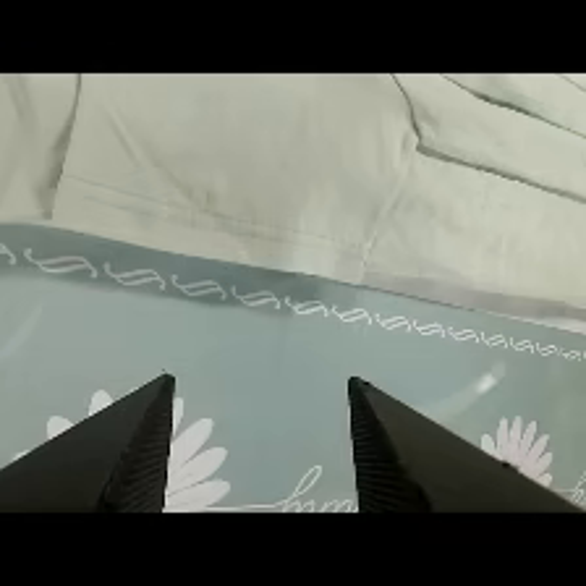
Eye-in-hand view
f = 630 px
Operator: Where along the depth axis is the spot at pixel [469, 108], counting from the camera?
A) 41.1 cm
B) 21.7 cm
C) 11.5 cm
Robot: A
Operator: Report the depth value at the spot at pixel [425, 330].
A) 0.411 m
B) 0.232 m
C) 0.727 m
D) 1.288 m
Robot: A
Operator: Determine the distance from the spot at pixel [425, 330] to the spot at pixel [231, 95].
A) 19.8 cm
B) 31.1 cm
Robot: A
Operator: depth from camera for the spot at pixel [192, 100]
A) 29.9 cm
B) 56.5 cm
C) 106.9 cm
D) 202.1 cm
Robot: A
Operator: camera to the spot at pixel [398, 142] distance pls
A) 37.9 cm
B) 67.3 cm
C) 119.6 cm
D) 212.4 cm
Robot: A
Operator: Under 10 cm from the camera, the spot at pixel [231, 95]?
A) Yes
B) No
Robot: B
